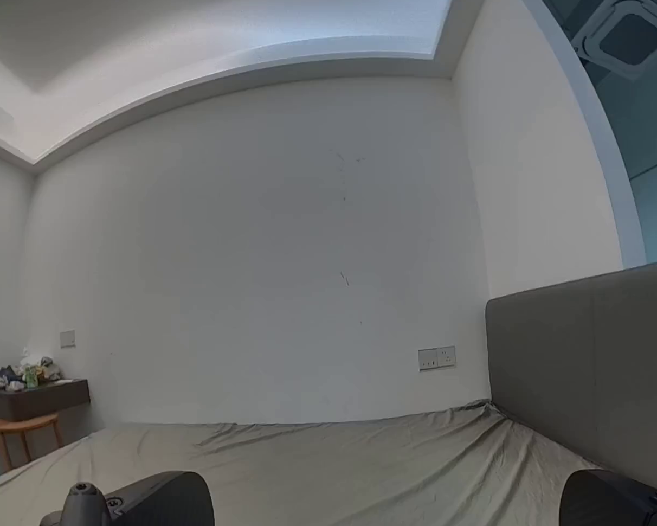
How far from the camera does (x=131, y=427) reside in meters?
1.287

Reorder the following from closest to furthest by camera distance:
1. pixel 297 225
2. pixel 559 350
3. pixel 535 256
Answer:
1. pixel 559 350
2. pixel 535 256
3. pixel 297 225

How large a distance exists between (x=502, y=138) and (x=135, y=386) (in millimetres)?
2157

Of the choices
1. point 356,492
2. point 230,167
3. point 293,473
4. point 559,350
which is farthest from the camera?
point 230,167

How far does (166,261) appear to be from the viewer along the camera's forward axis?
5.008ft

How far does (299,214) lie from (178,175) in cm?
78.3

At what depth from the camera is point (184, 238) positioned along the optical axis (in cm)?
154.1

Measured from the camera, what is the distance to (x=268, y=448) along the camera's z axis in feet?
3.261

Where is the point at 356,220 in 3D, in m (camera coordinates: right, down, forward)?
(0.129, -0.205, 1.471)

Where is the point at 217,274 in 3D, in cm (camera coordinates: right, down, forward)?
(-55.2, 4.1, 147.9)

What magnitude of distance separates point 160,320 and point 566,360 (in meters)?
1.751

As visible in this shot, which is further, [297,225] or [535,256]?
[297,225]

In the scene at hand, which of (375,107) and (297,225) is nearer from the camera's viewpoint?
(297,225)

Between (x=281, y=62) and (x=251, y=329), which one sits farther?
(x=281, y=62)

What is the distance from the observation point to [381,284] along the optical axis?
1.392m

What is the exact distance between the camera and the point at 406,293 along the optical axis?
137.4cm

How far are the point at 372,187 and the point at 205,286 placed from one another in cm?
94.9

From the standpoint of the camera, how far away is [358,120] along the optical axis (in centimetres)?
160.1

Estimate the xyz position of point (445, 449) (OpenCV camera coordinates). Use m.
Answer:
(0.364, 0.596, 0.806)

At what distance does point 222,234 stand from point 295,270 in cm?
43.2

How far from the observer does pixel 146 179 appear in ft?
5.429

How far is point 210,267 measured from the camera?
4.894 ft

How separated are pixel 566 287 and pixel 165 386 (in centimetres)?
177.2
